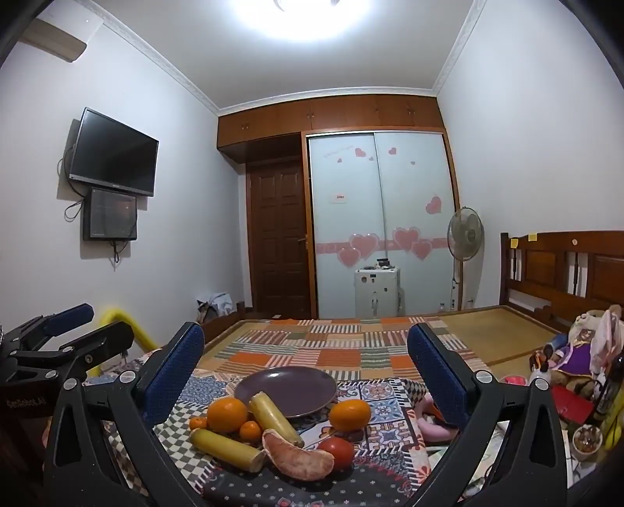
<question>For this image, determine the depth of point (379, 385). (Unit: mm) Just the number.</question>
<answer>426</answer>
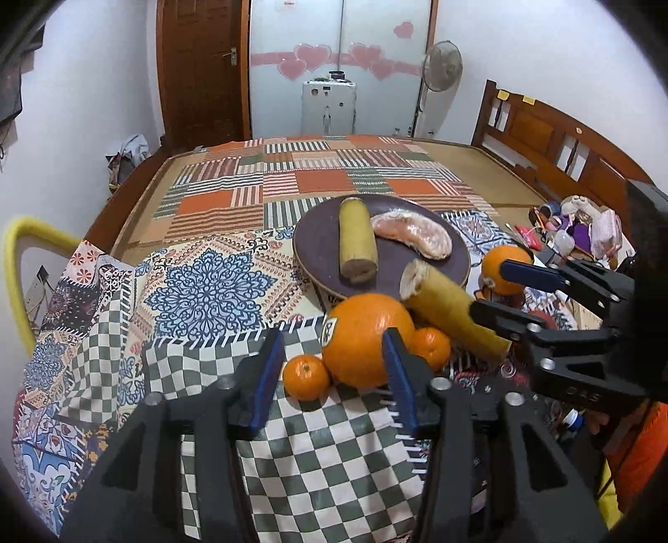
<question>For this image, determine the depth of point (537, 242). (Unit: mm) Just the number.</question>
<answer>673</answer>
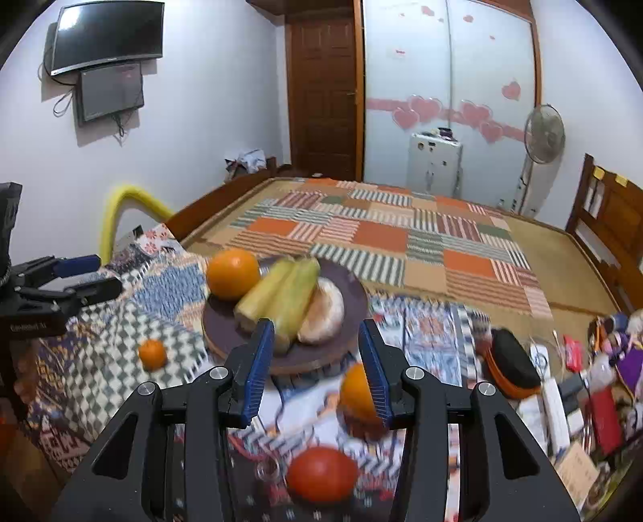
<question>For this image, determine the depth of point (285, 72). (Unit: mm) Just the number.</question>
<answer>2146</answer>
